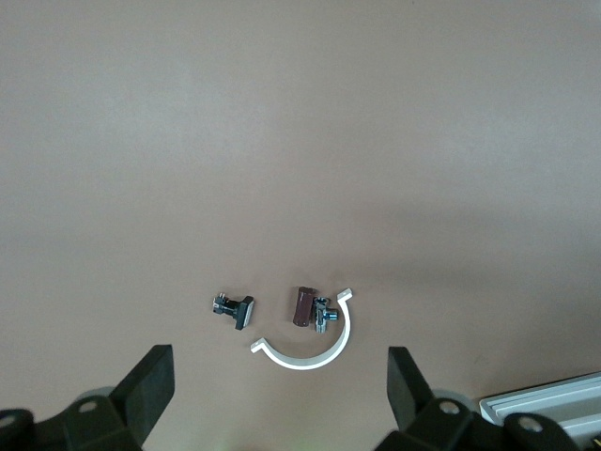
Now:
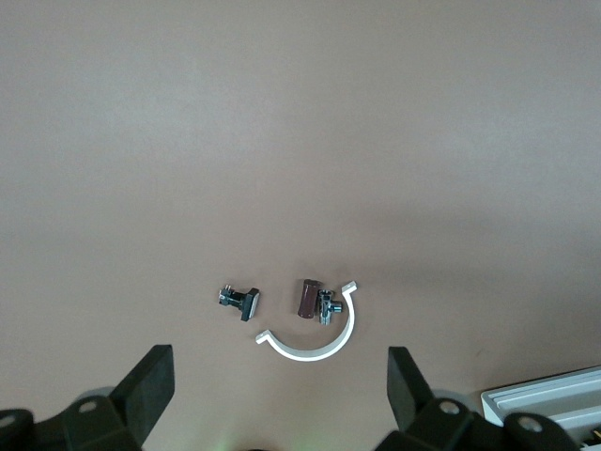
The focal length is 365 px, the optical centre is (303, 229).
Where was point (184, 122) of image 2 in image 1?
[176, 129]
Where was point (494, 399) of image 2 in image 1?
[492, 407]
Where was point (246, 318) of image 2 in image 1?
[240, 327]
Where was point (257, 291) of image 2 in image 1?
[252, 299]
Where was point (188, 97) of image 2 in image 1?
[179, 103]
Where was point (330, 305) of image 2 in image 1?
[325, 313]
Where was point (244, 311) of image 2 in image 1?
[238, 319]
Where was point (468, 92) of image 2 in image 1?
[463, 96]
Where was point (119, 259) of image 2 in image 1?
[111, 268]
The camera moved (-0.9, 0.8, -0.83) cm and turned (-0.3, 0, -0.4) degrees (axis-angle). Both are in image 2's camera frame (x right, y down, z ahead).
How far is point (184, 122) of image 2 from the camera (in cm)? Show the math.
Same point in image 1: (176, 129)
Lens distortion: small
Corrected for the turn = (176, 129) rotated by (0.3, 0, 0.4) degrees = (177, 126)
Parallax in x = 177 − 184 = -7 px, too small to triangulate
Depth ≈ 57.6 cm
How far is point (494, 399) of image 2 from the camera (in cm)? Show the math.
Same point in image 1: (492, 407)
Lens distortion: small
Corrected for the turn = (492, 407) rotated by (0.3, 0, 0.4) degrees = (490, 406)
Parallax in y = 406 − 399 = 7 px, too small to triangulate
Depth ≈ 65.0 cm
